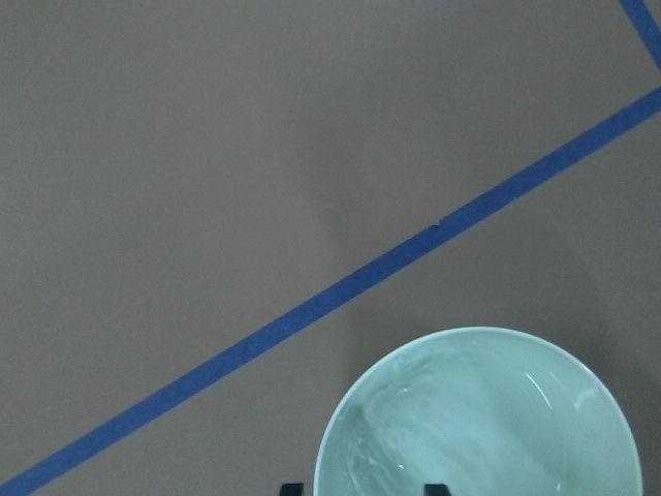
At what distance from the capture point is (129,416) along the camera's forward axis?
0.219m

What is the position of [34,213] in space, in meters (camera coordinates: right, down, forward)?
(-0.134, -0.017, 0.217)

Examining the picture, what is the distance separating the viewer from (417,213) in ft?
0.728

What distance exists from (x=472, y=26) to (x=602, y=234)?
4.51 inches

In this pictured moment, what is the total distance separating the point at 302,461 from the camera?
222 mm

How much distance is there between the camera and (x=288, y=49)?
0.219 meters

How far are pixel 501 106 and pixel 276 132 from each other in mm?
105

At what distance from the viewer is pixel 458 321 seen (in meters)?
0.223

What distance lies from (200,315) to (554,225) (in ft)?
0.554

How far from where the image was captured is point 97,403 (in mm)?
219

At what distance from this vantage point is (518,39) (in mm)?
223

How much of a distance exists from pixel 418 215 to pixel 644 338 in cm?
12.3

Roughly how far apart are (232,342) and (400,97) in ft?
0.448

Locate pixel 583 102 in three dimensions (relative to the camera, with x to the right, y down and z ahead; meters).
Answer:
(0.118, -0.069, 0.224)

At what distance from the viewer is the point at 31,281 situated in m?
0.217

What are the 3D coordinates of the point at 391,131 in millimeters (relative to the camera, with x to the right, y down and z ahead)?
(28, -55, 221)

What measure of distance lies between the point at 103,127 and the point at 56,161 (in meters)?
0.026

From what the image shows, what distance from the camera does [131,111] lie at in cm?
21.7
